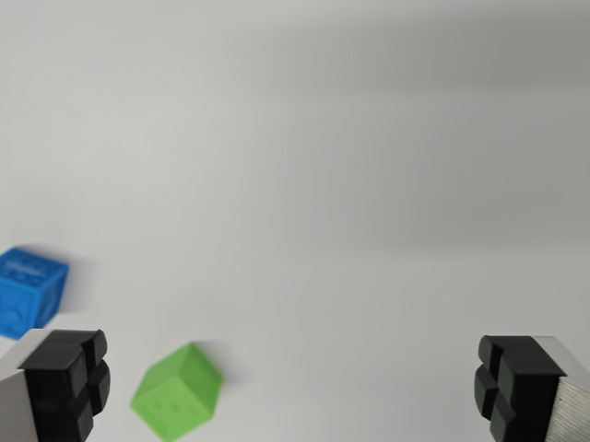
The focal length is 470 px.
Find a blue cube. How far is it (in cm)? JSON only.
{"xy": [29, 291], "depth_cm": 38.5}
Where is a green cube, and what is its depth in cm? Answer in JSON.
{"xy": [178, 390], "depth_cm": 41.2}
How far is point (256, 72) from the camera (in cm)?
38.0
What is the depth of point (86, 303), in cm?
44.4
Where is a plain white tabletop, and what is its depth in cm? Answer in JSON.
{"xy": [323, 184], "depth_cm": 40.9}
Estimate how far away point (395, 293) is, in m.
0.44
